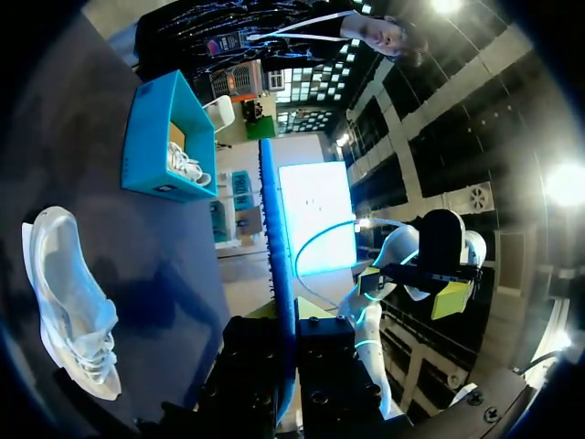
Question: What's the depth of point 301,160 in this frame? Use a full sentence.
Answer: Along the camera's viewing axis, point 301,160 is 2.57 m out.

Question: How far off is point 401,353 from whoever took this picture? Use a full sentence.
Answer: In camera coordinates, point 401,353 has a depth of 4.83 m.

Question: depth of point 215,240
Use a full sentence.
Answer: Point 215,240 has a depth from the camera of 1.86 m.

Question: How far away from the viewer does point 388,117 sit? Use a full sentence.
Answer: The distance between the lens and point 388,117 is 4.55 m.

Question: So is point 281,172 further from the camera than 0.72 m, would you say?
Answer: yes

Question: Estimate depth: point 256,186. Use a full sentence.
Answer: Seen from the camera, point 256,186 lies at a depth of 2.50 m.

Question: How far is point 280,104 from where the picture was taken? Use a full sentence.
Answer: In this image, the depth of point 280,104 is roughly 6.55 m.

